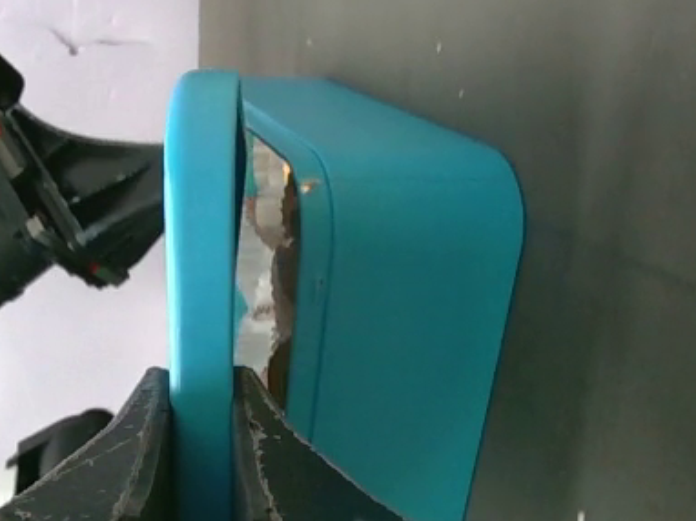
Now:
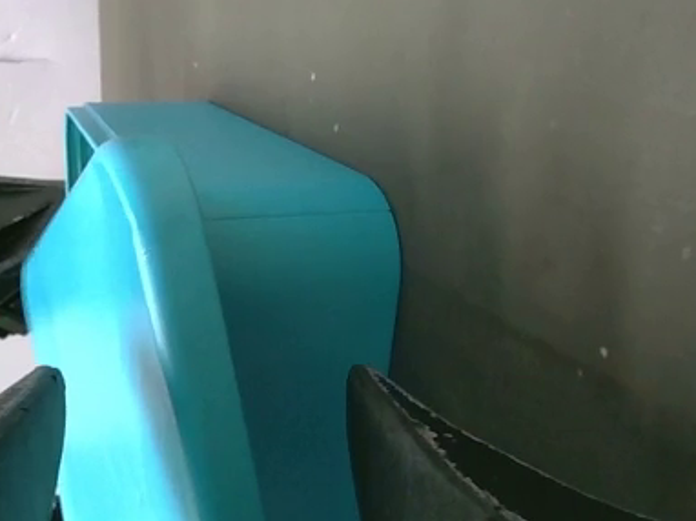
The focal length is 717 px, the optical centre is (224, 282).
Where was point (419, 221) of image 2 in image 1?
[544, 173]
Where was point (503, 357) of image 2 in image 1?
[623, 289]
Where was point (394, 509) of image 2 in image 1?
on the gripper
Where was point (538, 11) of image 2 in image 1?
out of view
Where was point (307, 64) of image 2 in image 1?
[432, 36]
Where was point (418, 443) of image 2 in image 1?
on the gripper
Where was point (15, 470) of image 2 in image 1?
on the gripper
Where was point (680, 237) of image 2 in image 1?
out of view
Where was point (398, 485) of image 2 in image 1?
on the gripper
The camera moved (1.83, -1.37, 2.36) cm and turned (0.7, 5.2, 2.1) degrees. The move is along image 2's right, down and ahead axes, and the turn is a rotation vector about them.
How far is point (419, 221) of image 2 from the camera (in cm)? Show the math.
Same point in image 1: (544, 173)
Lens distortion: small
Without the rotation = (544, 173) rotated by (-0.7, -5.2, -2.1) degrees = (464, 176)
Disparity in x = 464 − 419 = 45 px
Pixels from centre = 464 − 224 = 240 px
Depth = (focal length × move right − pixels from centre × move ahead) ÷ disparity = (717 × 1.83 − 240 × 2.36) ÷ 45 = (1312.11 − 566.4) ÷ 45 = 745.71 ÷ 45 = 16.6 cm
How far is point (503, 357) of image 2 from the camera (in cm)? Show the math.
Same point in image 1: (623, 289)
Lens distortion: small
Without the rotation = (623, 289) rotated by (-0.7, -5.2, -2.1) degrees = (542, 284)
Disparity in y = 284 − 357 = -73 px
Pixels from centre = 284 − 282 = 2 px
Depth = (focal length × move down − pixels from centre × move ahead) ÷ disparity = (717 × (-1.37) − 2 × 2.36) ÷ (-73) = (-982.29 − 4.72) ÷ (-73) = -987.01 ÷ (-73) = 13.5 cm
